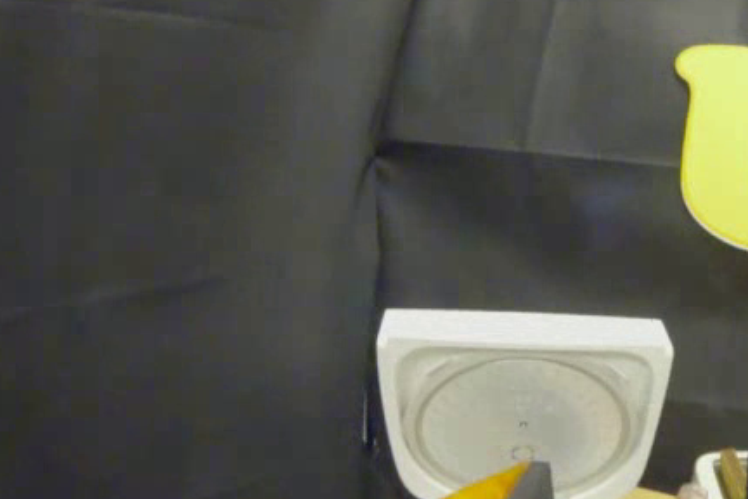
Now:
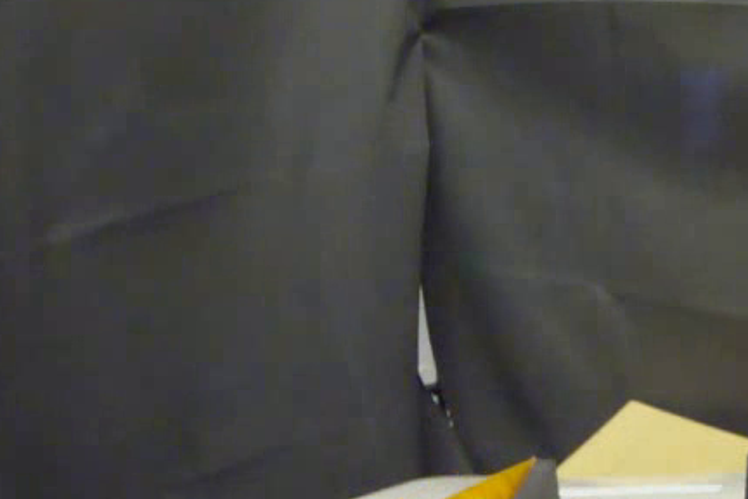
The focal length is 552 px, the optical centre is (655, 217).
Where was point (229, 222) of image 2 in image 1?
[225, 301]
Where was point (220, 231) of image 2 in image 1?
[218, 307]
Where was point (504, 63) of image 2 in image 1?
[441, 188]
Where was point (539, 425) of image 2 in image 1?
hidden
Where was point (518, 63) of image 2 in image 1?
[452, 190]
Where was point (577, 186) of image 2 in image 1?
[494, 290]
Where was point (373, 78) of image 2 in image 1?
[337, 193]
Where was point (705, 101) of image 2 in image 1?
[593, 230]
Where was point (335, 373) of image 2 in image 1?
[296, 429]
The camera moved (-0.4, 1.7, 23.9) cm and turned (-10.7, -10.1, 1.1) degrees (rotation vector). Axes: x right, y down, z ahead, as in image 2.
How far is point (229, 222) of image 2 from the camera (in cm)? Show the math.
Match in image 1: (225, 301)
Lens distortion: too large to triangulate
Depth by eye ≈ 54.0 cm
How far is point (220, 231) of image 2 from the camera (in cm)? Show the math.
Match in image 1: (218, 307)
Lens distortion: too large to triangulate
Depth by eye ≈ 53.1 cm
